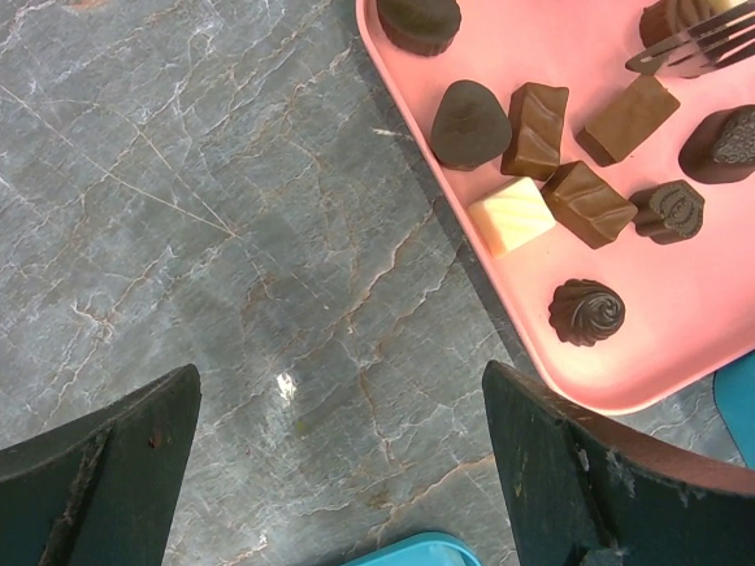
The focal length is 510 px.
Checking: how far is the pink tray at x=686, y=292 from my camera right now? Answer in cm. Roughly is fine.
22
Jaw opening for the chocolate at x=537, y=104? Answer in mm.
20
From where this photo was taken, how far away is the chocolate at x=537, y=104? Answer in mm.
203
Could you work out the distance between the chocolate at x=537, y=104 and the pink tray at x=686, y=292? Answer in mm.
105
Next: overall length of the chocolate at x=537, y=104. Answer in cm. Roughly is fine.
4
